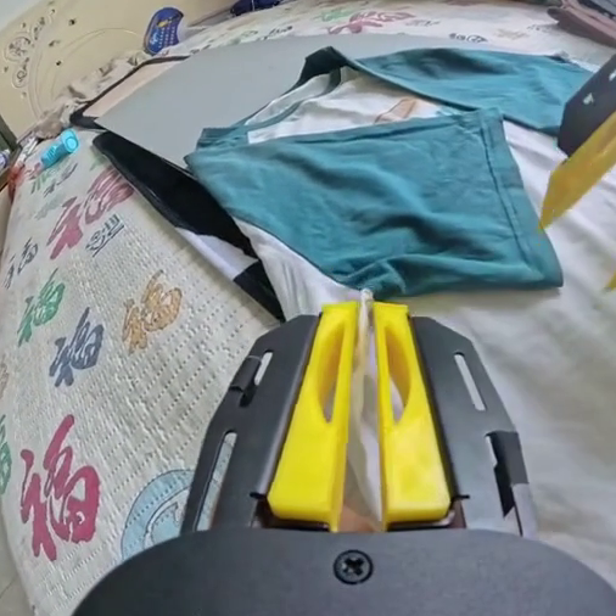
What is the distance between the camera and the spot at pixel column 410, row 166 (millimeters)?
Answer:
Around 445 mm.
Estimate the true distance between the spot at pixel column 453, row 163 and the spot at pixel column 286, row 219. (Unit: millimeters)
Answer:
Around 247 mm.
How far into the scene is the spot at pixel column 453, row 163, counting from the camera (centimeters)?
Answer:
Around 42.3 cm.
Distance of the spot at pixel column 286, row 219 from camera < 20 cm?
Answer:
Nope.
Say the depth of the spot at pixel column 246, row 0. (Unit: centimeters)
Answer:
Around 225.7 cm.
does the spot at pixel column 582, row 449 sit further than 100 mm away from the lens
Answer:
Yep.
